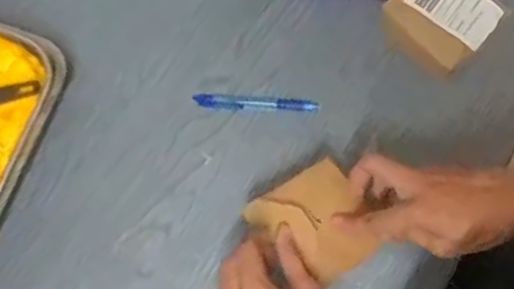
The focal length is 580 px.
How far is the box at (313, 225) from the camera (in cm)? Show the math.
Opposite edges: (285, 181), (343, 273)
Real size ~ 10.2 cm
Size in pixels = sqrt((343 - 285)**2 + (273 - 181)**2) = 109 px
Depth = focal length * real size / size in pixels = 580 * 10.2 / 109 = 54.3 cm
